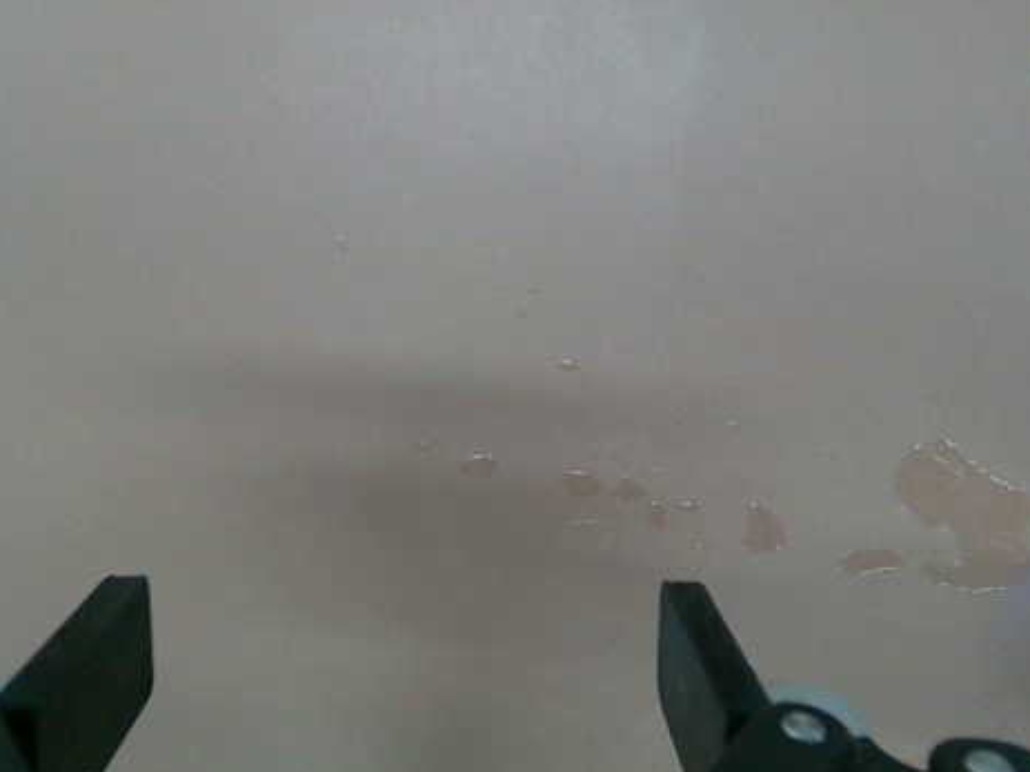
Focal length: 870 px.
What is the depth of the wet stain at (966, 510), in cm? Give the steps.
Actual span ≈ 11.6 cm
Endpoints: (942, 440), (994, 589)
Span in the image = √((994 − 942)² + (589 − 440)²) = 158 px
Distance from the camera = focal length × actual span ÷ span in the image = 870 × 11.6 ÷ 158 = 63.9 cm
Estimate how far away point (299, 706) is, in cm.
63.9
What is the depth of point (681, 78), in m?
0.585
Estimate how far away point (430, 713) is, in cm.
63.6
